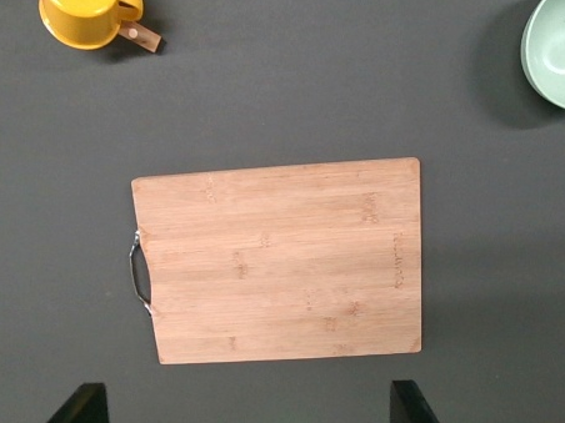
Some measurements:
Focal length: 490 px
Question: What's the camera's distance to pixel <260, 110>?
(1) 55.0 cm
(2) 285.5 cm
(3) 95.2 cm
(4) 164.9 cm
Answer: 1

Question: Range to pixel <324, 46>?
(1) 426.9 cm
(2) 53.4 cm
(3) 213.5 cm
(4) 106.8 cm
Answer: 2

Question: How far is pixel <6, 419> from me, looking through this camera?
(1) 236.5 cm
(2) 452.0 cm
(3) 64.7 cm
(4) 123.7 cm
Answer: 3

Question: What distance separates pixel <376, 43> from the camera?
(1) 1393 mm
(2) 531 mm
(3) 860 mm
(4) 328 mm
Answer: 2

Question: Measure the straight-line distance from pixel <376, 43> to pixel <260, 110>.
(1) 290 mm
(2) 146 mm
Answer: 2

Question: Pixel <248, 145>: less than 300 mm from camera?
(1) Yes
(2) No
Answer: 2

